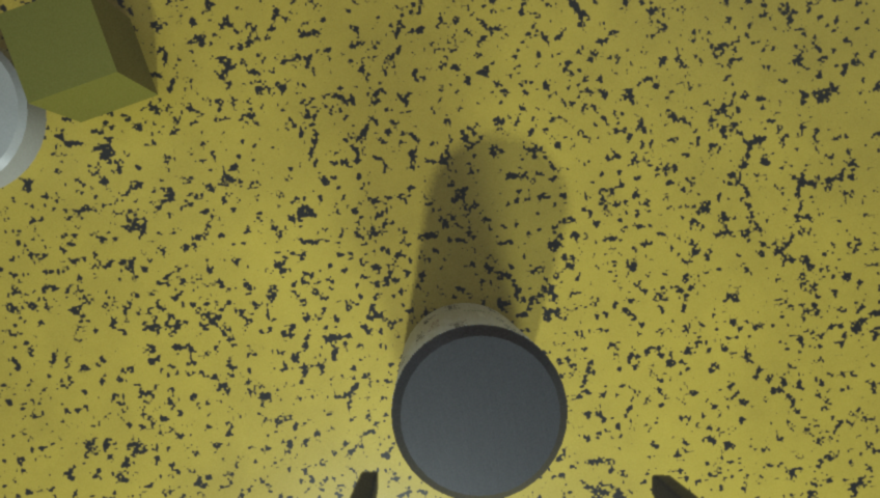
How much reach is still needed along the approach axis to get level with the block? approx. 15.4 centimetres
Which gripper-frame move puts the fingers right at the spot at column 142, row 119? 18.8 centimetres to the left; 13.9 centimetres up; 20.2 centimetres forward
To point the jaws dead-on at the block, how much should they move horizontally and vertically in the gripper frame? 20.0 centimetres to the left; 15.9 centimetres up
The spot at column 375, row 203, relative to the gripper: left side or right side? left
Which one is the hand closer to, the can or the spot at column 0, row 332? the can
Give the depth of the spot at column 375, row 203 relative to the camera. approx. 36.1 centimetres
